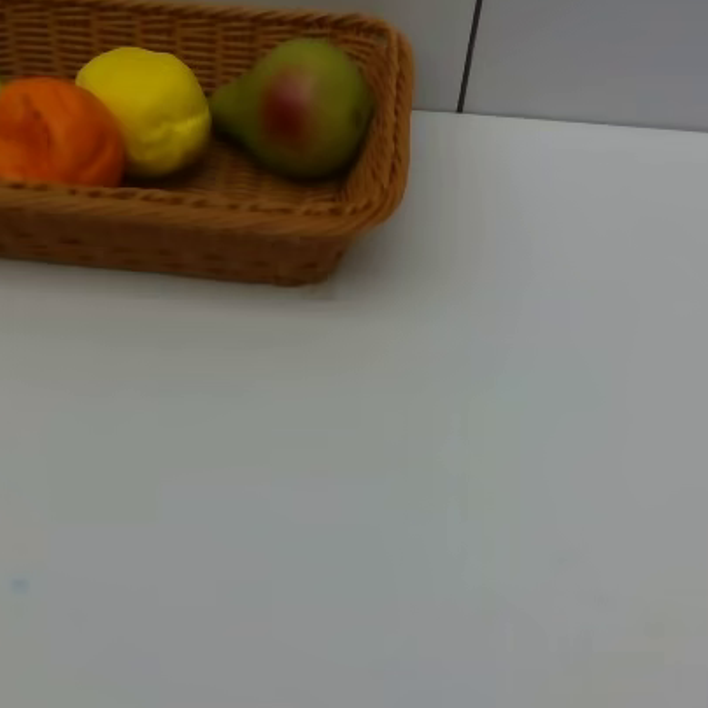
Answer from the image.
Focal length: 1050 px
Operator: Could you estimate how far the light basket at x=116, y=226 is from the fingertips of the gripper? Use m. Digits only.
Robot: 0.397
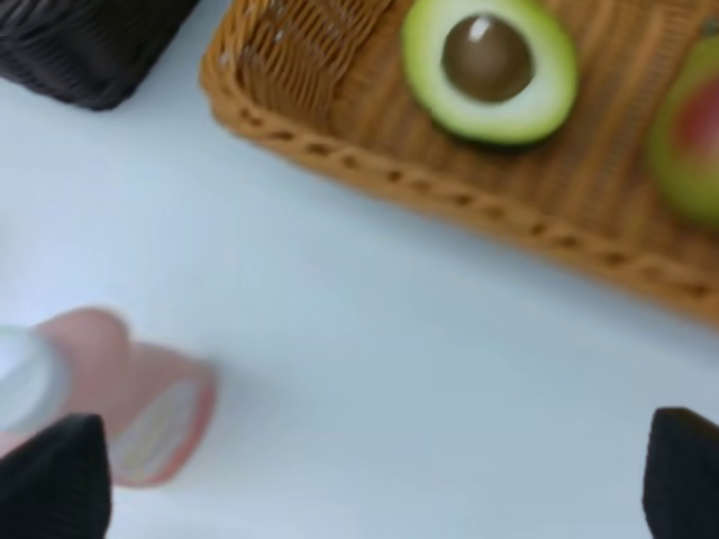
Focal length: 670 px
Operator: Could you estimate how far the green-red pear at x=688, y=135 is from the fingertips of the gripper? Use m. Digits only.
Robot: 0.179
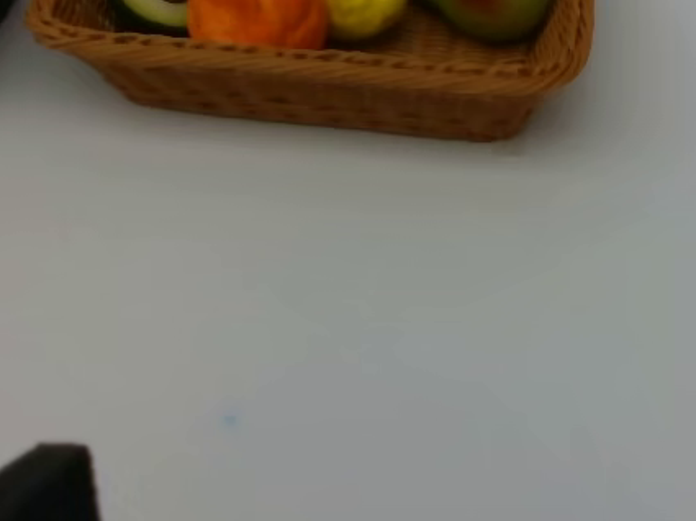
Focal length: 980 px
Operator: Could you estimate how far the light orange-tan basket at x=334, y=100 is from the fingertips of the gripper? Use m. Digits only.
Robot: 0.408
